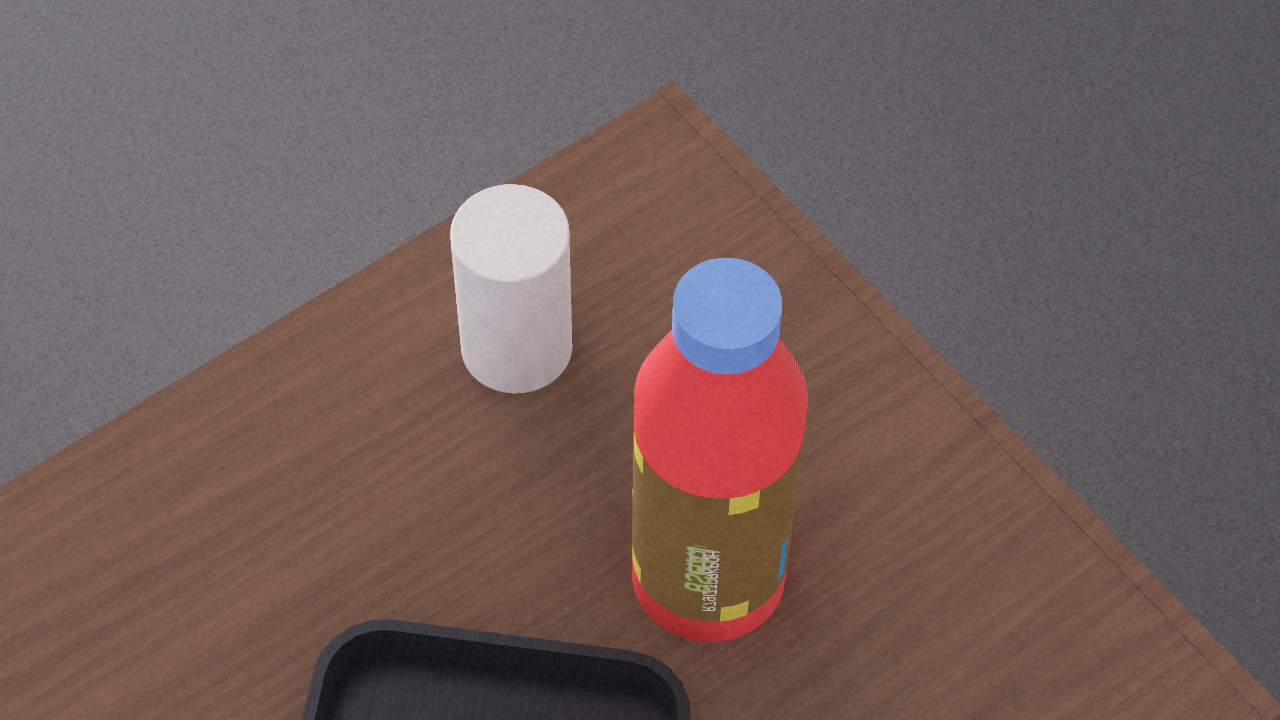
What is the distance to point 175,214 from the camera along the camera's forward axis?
1805 millimetres

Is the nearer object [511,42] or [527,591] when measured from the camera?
[527,591]

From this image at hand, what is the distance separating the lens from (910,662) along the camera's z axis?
2.651ft

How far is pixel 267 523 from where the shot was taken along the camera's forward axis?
0.833 metres

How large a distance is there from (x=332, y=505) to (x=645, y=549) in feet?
0.389

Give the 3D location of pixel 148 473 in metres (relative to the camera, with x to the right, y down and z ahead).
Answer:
(-0.165, 0.038, 0.842)

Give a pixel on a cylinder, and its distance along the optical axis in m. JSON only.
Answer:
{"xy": [513, 287], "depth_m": 0.804}

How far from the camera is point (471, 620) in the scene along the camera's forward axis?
81.4 cm

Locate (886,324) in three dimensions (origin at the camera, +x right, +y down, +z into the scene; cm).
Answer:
(8.6, -1.2, 87.6)

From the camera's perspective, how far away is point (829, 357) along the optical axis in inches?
34.22

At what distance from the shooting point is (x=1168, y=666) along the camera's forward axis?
808mm

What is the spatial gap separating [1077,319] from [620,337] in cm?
94.5

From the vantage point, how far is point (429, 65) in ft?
6.164

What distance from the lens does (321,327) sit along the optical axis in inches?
34.40

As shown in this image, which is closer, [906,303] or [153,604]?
[153,604]

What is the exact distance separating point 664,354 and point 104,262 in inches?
44.92

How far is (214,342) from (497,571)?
960 millimetres
